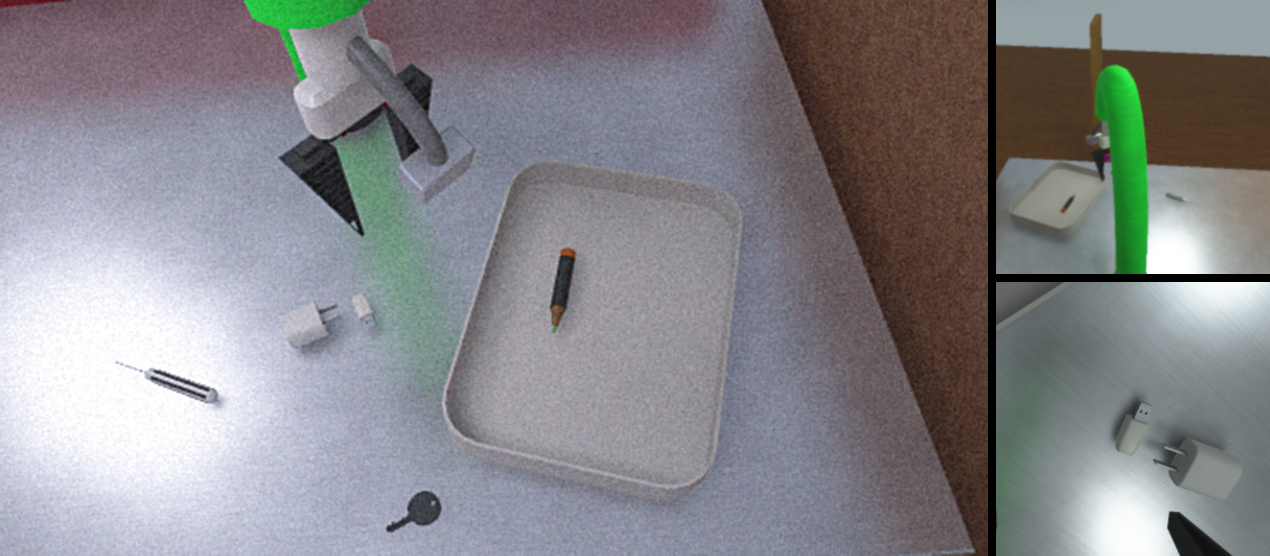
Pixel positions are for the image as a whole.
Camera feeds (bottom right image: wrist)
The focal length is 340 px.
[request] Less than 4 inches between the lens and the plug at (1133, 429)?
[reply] no
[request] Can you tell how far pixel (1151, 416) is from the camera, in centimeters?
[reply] Looks like 24.0 centimeters.
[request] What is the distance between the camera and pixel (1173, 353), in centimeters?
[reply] Roughly 22.9 centimeters.
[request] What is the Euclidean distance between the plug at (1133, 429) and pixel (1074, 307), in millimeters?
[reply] I get 85 millimeters.
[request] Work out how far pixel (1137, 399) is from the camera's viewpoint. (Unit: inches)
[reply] Looks like 9.2 inches.
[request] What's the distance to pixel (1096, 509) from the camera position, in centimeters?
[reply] I'd say 25.5 centimeters.
